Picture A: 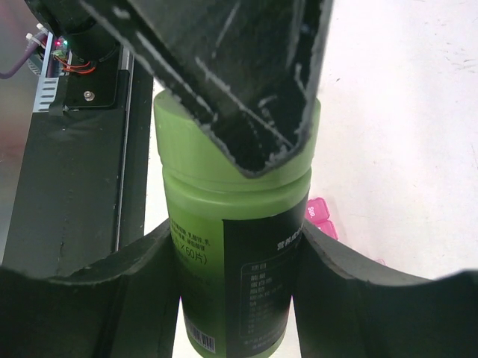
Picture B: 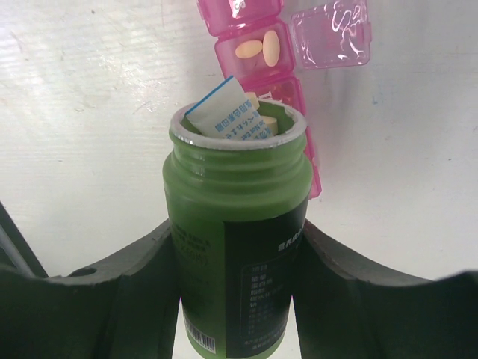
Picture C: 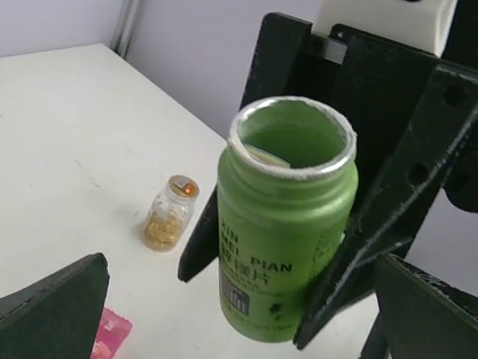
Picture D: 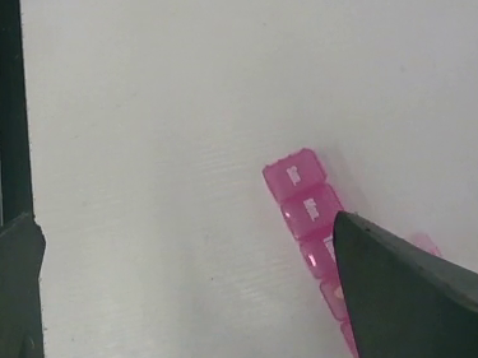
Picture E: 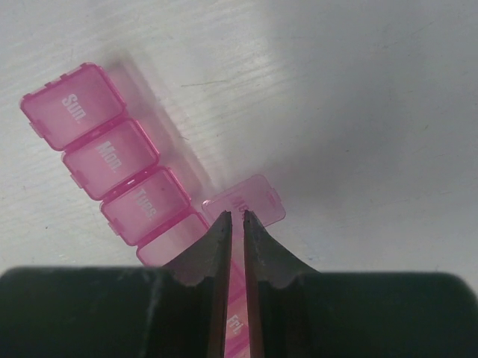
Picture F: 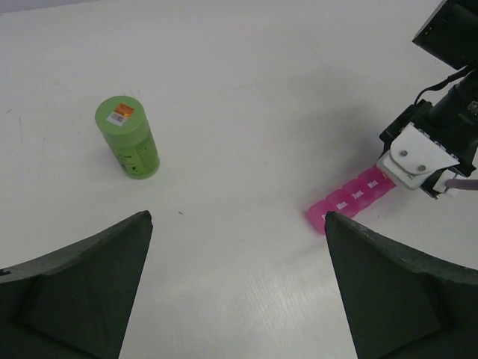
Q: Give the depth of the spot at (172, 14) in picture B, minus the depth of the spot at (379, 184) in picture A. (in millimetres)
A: -218 millimetres
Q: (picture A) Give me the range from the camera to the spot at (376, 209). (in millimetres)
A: 372 millimetres
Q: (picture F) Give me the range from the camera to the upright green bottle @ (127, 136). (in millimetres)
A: 296 millimetres
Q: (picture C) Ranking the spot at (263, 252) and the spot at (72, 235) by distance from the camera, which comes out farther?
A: the spot at (72, 235)
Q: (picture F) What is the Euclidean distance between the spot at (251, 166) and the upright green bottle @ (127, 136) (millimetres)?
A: 171 millimetres
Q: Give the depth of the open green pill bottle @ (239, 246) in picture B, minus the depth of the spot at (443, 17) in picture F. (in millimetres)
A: -166 millimetres
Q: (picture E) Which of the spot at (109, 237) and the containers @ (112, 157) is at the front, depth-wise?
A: the containers @ (112, 157)
